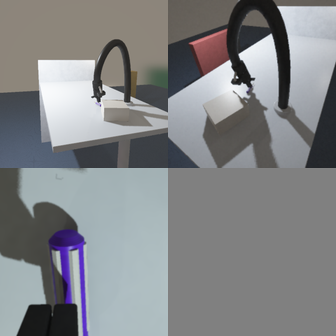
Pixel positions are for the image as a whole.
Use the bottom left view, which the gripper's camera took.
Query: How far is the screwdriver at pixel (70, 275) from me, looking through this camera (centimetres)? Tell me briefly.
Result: Looks like 10.0 centimetres.
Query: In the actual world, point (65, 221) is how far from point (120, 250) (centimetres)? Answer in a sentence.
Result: I get 3.1 centimetres.
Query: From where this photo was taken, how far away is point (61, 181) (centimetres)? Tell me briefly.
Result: Estimated at 9.9 centimetres.
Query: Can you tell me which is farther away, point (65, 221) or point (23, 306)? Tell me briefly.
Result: Point (23, 306), by depth.
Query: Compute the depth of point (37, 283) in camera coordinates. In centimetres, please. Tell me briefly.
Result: About 12.8 centimetres.
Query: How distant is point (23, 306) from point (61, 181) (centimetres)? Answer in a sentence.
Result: My estimate is 8.4 centimetres.
